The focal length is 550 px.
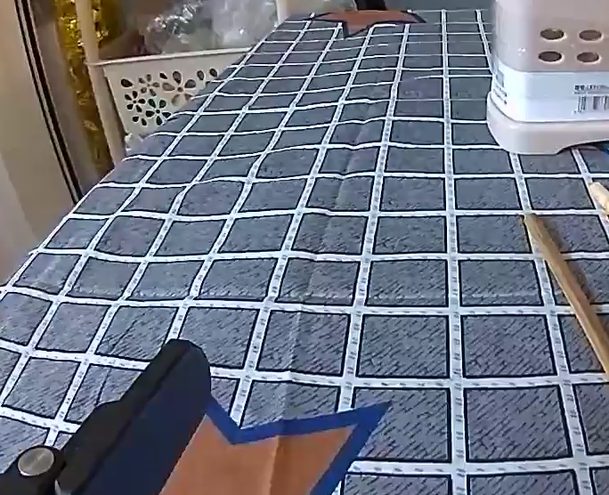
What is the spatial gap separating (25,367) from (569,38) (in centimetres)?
35.6

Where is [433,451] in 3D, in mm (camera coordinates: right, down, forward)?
(43, 74, 185)

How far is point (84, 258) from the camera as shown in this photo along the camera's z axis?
319mm

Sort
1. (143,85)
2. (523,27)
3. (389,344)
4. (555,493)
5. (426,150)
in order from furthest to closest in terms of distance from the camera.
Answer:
(143,85), (426,150), (523,27), (389,344), (555,493)

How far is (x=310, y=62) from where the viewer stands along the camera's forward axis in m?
0.547

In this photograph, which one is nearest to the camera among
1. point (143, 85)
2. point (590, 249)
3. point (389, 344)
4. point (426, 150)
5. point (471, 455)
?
point (471, 455)

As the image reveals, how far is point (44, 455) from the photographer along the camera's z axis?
7.9 centimetres

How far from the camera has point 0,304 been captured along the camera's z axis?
29.0 centimetres

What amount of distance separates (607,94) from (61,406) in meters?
0.356

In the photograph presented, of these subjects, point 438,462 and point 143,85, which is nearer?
point 438,462

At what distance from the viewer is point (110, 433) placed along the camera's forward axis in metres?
0.084

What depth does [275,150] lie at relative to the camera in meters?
0.392

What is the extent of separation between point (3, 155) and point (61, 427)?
0.785 metres

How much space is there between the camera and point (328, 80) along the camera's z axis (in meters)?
0.489

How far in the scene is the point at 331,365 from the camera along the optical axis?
22.7cm

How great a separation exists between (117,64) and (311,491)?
2.763 feet

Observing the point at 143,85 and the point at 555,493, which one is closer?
the point at 555,493

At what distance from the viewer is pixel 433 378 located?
211 mm

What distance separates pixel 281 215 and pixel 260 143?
0.107m

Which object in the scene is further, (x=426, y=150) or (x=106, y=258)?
(x=426, y=150)

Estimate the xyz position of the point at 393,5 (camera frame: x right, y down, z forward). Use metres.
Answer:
(0.315, -0.920, 1.937)

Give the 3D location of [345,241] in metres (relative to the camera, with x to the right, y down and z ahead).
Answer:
(0.022, -0.003, 0.290)

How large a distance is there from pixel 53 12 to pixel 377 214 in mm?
882
